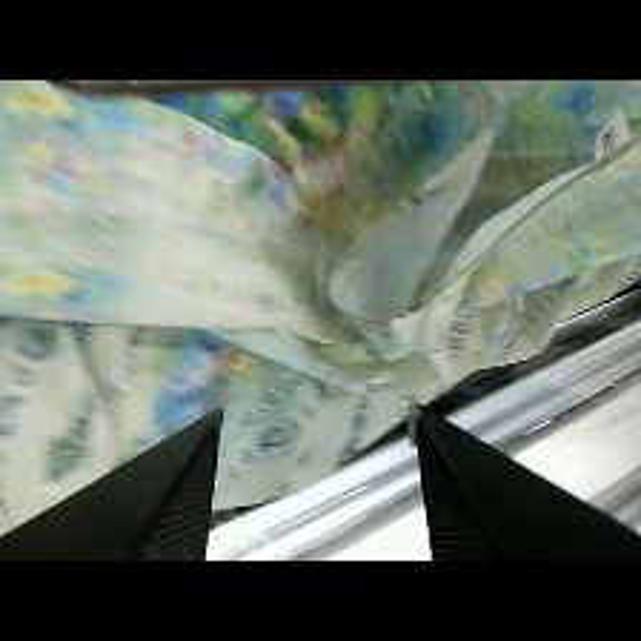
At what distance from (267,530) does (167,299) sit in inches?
5.63

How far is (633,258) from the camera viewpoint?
504mm

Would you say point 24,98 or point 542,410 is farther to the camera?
point 542,410

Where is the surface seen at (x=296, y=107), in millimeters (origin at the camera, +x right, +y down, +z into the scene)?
(-1, -112, 343)

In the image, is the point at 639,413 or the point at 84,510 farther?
the point at 639,413

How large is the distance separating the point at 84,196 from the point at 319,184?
0.118 metres

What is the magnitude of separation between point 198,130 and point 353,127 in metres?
0.087

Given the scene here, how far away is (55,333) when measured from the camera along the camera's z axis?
0.277m

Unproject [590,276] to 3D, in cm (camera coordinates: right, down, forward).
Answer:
(20.6, -3.9, 48.6)

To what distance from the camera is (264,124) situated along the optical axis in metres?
0.334

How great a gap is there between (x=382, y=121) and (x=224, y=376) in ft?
0.531

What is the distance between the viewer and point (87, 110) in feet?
0.951

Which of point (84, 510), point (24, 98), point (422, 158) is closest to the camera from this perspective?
point (84, 510)

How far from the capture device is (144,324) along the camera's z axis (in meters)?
0.299

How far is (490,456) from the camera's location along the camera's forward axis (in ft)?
0.318

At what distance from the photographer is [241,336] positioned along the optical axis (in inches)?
12.78

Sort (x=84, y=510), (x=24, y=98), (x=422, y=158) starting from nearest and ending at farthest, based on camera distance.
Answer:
(x=84, y=510)
(x=24, y=98)
(x=422, y=158)

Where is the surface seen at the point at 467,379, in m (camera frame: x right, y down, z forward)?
(0.107, 0.030, 0.437)

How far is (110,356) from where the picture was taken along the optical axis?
29.1 centimetres

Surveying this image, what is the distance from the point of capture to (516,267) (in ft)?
1.451

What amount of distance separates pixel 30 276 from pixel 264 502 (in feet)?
0.564

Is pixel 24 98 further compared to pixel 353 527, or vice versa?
pixel 353 527
